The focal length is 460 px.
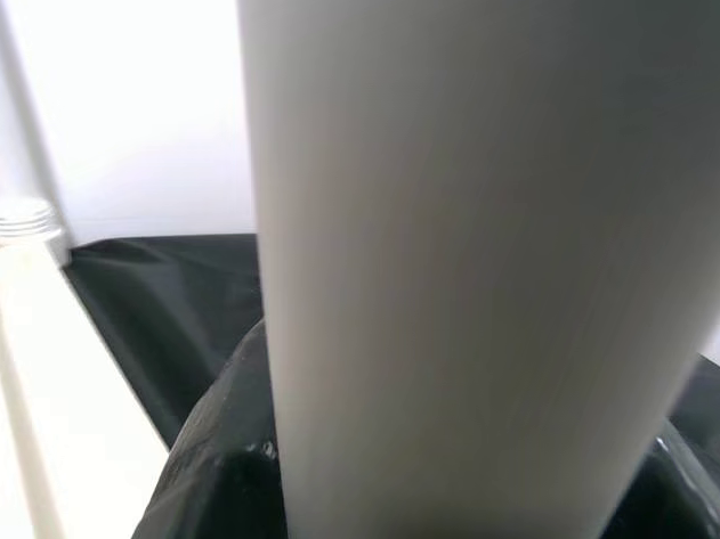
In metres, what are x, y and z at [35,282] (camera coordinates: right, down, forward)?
(-0.329, 0.013, 0.465)

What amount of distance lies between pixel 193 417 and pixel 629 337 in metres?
0.057

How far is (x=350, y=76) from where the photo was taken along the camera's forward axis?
0.145 ft

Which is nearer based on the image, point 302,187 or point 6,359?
point 302,187

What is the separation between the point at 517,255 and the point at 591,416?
0.024m

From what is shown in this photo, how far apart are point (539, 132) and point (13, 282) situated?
1.838 ft

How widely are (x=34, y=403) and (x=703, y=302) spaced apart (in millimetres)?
390

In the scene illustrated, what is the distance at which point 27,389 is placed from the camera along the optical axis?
33.4 cm

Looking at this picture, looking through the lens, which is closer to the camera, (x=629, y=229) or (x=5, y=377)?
(x=629, y=229)

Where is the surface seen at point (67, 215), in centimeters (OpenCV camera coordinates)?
(-34.1, -6.3, 53.5)

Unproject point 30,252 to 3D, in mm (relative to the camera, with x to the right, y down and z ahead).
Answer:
(-357, -19, 496)

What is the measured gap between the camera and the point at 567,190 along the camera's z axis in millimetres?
43

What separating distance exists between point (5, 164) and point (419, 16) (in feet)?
1.946

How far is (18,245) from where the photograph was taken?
0.493 m

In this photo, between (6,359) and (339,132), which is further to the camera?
(6,359)

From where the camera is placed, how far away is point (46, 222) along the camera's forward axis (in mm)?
515

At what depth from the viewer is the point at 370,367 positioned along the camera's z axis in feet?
0.177

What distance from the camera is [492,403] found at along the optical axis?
53 mm

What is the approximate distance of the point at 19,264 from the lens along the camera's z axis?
1.596 ft

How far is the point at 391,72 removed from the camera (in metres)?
0.043

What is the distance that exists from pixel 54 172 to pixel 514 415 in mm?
601
